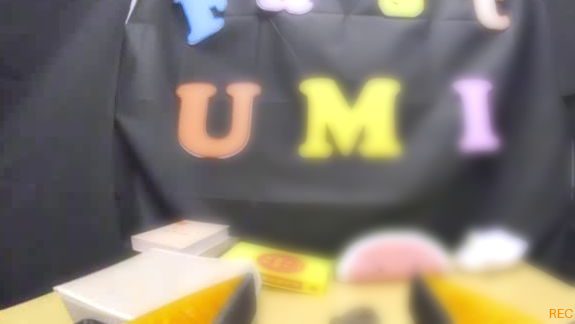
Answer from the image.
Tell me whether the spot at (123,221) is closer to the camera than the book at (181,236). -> Nope.
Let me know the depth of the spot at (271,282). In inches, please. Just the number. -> 27.5
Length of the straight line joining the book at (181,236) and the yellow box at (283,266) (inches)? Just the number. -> 10.9
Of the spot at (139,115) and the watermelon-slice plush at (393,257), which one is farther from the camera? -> spot at (139,115)
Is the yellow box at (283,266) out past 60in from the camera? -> Nope.
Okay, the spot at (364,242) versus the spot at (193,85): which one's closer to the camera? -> spot at (364,242)
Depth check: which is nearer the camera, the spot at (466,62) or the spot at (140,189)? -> spot at (466,62)
